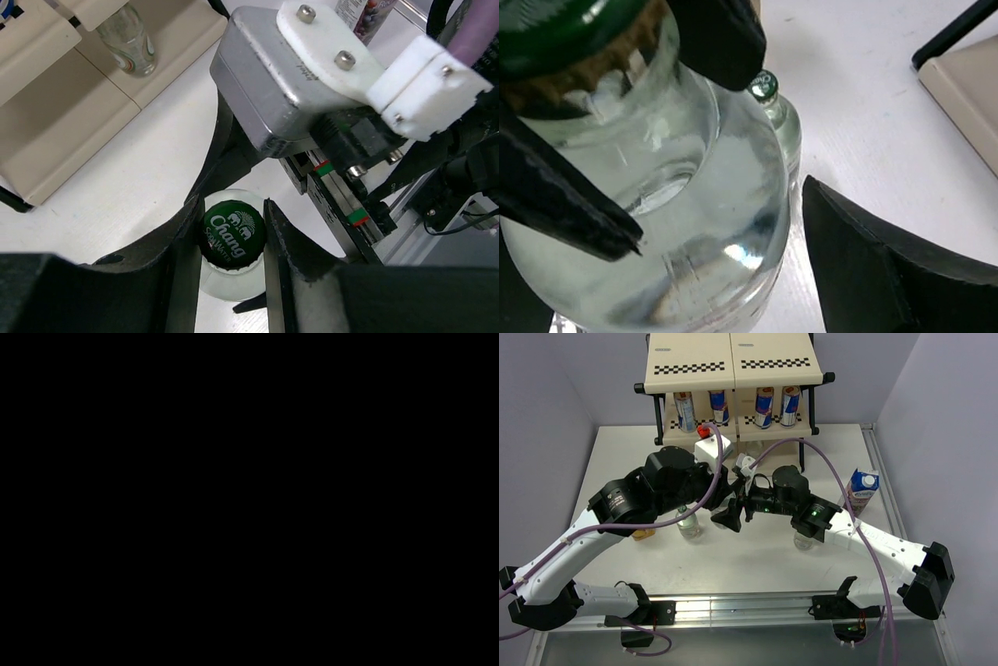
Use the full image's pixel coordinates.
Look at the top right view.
1. Fingertips to the green-capped bottle at pixel [664, 237], what's the distance?
1) 109 millimeters
2) 269 millimeters
3) 171 millimeters
4) 69 millimeters
4
